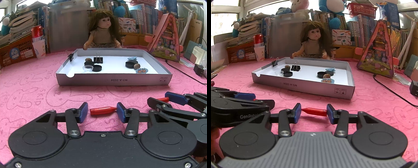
* **the pink towel at <32, 95> camera distance (inches):** 7.6
* **camera range to the cardboard tray at <114, 81> (inches):** 8.7
* **the spot at <30, 47> camera distance (inches):** 16.7
* **lens-to-spot at <32, 57> distance (inches):** 17.8
